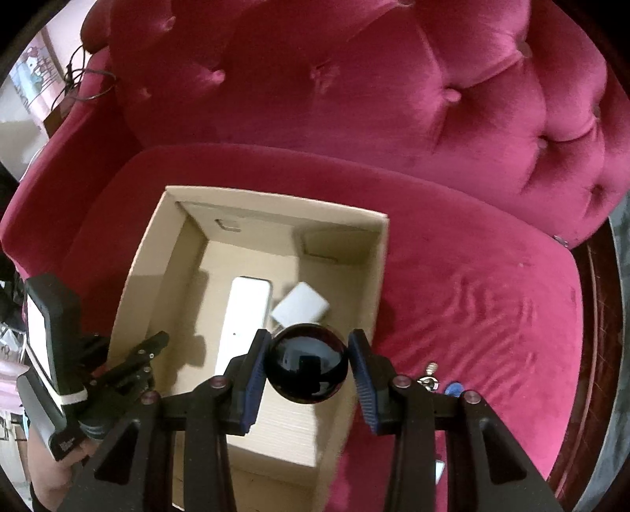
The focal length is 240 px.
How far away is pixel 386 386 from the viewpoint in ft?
0.25

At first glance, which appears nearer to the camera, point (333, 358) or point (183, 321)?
point (333, 358)

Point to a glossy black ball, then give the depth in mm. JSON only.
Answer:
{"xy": [309, 364], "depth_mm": 97}

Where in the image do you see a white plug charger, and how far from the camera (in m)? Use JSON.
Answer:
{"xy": [301, 307], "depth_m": 0.247}

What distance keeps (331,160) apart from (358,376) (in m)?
0.35

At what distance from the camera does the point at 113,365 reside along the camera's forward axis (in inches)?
6.15

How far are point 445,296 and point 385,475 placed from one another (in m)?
0.24

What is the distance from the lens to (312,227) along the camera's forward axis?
0.725 feet

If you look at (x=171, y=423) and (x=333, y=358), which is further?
(x=333, y=358)

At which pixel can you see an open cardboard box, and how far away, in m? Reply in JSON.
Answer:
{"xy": [276, 196], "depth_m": 0.188}

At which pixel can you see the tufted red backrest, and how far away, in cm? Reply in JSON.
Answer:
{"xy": [394, 90], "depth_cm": 23.8}

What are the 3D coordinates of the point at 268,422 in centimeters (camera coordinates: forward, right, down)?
(23.2, -4.7, 16.7)

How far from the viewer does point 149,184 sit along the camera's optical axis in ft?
1.20

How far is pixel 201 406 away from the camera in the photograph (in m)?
0.06

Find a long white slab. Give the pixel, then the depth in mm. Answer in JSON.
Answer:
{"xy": [244, 315], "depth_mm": 256}

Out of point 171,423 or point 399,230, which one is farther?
point 399,230

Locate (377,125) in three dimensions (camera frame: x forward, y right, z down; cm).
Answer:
(29.3, 9.5, -21.0)

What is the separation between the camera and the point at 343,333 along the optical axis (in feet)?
0.86

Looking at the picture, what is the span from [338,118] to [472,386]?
0.41 m

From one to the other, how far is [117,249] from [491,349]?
1.931 ft

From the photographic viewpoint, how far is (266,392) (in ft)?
0.80

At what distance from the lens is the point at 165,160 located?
15.33 inches
